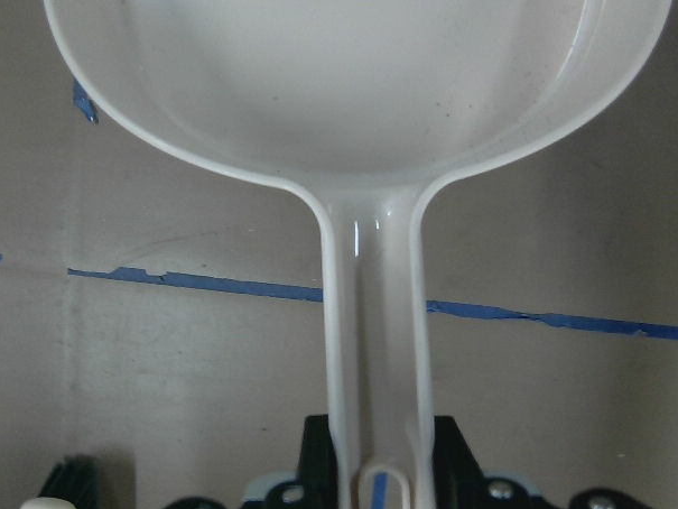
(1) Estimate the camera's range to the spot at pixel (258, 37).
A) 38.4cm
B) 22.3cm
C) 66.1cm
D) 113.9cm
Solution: B
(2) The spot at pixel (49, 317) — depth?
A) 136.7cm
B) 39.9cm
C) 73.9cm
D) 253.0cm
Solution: B
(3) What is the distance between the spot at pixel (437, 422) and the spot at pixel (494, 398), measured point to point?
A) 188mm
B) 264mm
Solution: B
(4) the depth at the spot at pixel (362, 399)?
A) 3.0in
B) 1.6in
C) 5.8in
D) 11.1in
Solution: C
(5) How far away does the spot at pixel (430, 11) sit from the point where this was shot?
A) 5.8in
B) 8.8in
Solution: B
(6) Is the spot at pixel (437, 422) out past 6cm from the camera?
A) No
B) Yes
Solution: B
